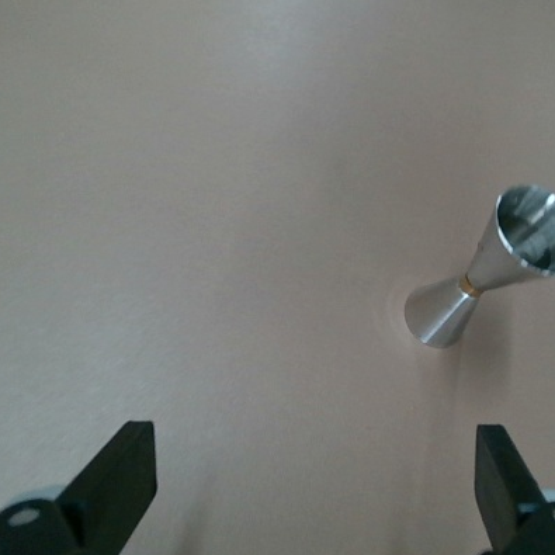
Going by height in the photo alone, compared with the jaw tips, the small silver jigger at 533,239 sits higher.
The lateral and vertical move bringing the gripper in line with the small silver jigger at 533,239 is 10.5 centimeters to the right and 4.5 centimeters up.
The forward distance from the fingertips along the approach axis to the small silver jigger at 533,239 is 12.6 centimeters.
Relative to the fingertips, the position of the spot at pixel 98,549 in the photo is lower.
